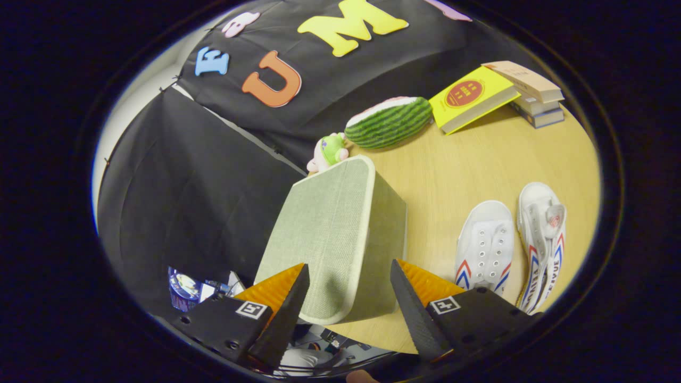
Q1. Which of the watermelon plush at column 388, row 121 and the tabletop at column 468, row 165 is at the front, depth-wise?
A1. The tabletop.

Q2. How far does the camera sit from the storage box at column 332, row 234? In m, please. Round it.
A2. 0.19 m.

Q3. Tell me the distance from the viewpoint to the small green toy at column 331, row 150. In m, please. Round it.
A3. 0.61 m.

